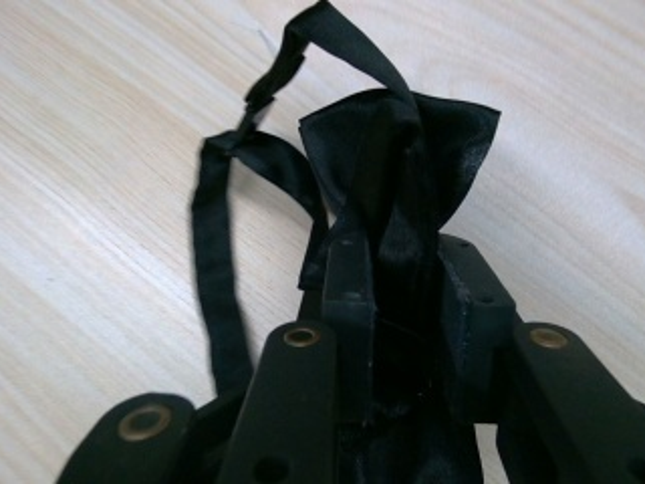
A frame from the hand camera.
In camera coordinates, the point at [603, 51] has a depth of 0.148 metres.
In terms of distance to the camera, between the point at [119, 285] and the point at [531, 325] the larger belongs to the point at [119, 285].
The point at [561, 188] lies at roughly 0.145 metres from the camera.
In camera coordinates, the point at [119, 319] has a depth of 0.158 metres.
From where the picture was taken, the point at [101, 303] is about 0.159 metres away.
